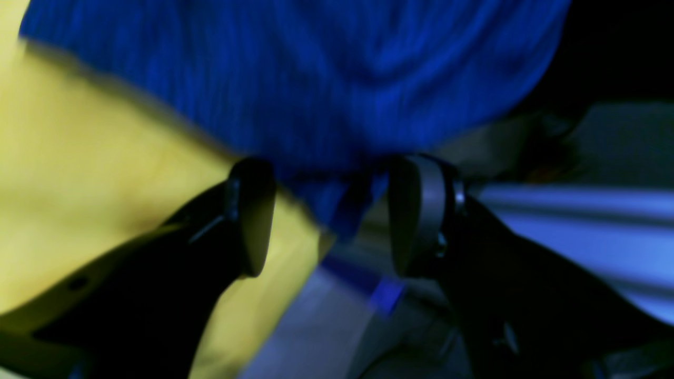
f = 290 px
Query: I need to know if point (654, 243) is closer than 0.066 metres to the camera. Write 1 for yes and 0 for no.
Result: 0
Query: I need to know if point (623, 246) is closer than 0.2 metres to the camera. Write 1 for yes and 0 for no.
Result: 1
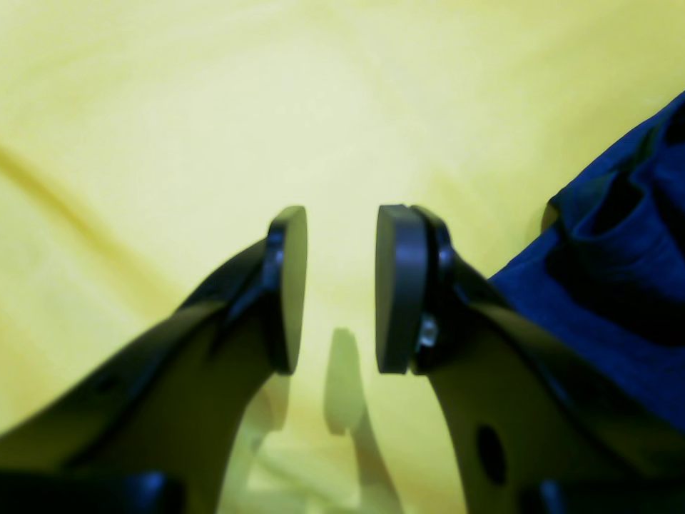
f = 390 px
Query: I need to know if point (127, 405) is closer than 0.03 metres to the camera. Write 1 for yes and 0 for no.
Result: 0
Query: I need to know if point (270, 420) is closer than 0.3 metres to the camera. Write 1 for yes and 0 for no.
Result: 1
